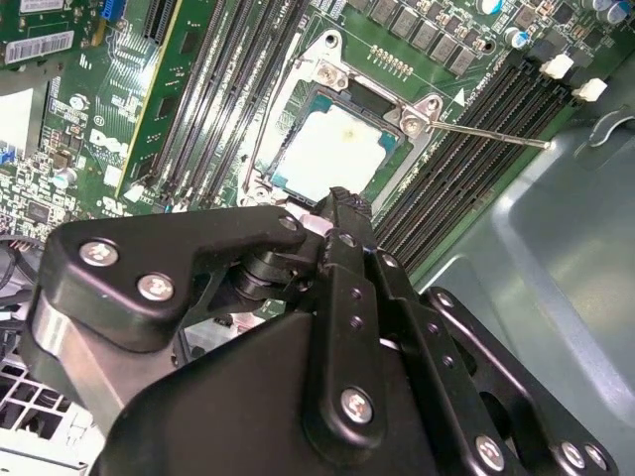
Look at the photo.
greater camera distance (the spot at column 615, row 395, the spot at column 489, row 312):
the spot at column 489, row 312
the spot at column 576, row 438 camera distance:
85 mm
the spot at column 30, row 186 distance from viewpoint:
216 mm
